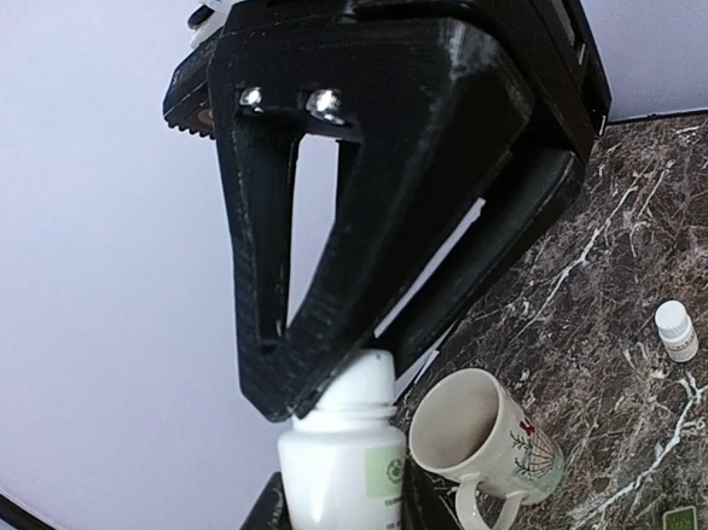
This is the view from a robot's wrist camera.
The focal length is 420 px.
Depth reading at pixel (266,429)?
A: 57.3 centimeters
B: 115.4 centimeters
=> A: 57.3 centimeters
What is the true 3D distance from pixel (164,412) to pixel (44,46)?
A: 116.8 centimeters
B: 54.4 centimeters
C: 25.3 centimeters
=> B: 54.4 centimeters
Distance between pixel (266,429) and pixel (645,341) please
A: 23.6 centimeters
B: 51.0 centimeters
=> B: 51.0 centimeters
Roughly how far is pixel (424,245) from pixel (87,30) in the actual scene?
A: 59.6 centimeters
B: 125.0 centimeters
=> A: 59.6 centimeters
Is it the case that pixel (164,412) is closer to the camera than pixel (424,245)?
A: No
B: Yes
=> A: No
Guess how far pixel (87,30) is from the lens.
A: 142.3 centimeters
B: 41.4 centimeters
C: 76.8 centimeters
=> B: 41.4 centimeters
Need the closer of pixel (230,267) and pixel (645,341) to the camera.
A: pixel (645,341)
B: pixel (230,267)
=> A: pixel (645,341)
